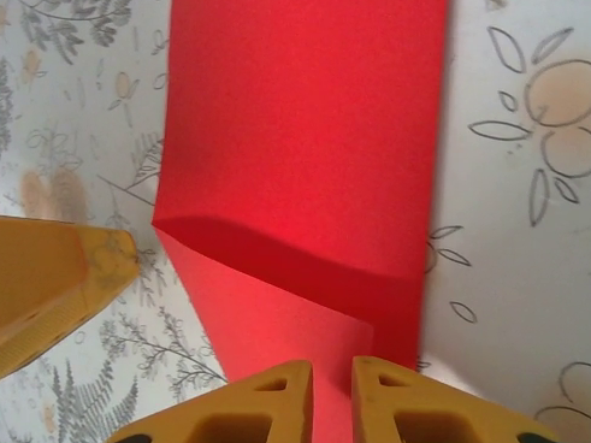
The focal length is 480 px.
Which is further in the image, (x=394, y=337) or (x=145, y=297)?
(x=145, y=297)

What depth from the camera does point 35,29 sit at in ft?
0.754

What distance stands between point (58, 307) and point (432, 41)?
13.1 cm

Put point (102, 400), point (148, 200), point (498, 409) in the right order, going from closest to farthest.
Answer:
point (498, 409)
point (148, 200)
point (102, 400)

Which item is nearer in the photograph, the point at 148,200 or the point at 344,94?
the point at 344,94

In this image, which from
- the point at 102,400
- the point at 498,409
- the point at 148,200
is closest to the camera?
the point at 498,409

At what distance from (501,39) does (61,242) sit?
113mm

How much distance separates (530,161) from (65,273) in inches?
4.36

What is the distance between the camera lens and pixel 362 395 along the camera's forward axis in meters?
0.076

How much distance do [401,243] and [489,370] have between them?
3.1cm

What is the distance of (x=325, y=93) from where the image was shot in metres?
0.112

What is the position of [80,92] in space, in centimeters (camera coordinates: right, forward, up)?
(-9.0, 20.4, 5.4)

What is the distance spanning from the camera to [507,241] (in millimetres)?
87

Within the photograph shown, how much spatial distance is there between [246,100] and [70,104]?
0.117 metres

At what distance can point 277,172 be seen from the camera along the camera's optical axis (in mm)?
124

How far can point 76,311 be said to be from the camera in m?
0.156

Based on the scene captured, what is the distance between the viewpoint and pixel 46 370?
0.872ft

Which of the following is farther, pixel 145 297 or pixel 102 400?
pixel 102 400

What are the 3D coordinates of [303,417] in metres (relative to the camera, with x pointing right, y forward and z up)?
(0.001, 0.072, -0.030)

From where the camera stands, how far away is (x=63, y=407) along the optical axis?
0.255 meters

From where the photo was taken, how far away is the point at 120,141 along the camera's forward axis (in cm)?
18.4

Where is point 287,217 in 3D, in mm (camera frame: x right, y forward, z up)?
(-2, 124, 1)

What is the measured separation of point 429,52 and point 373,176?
2.8cm
